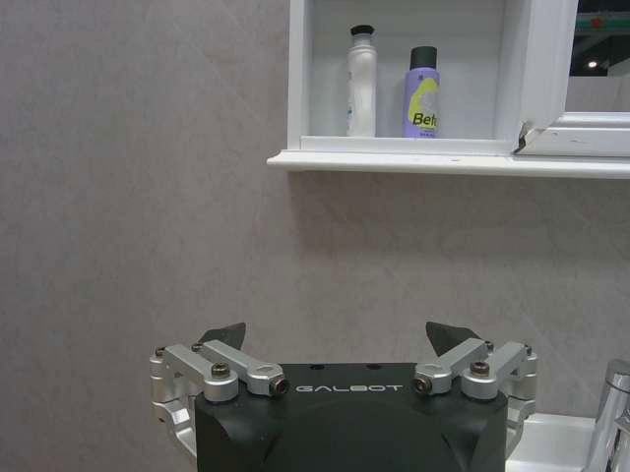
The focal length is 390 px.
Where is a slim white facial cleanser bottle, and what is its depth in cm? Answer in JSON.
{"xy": [361, 54], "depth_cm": 50.4}
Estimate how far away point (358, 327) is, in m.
0.615
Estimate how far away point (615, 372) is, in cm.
49.0
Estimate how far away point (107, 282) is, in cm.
66.6
